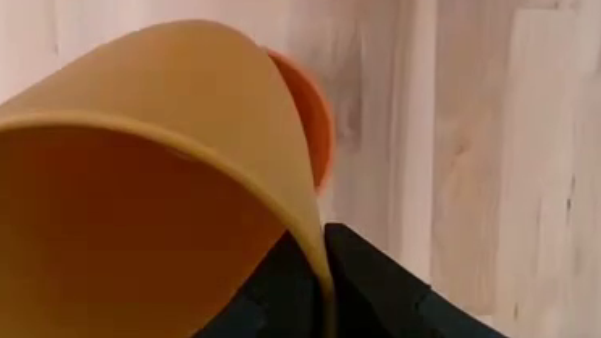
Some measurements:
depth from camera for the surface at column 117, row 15 Around 29.5 centimetres
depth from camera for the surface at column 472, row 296 Around 34.6 centimetres
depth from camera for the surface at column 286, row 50 Around 30.8 centimetres
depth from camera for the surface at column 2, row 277 Around 11.4 centimetres
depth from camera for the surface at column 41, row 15 Around 29.0 centimetres
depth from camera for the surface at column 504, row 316 Around 35.1 centimetres
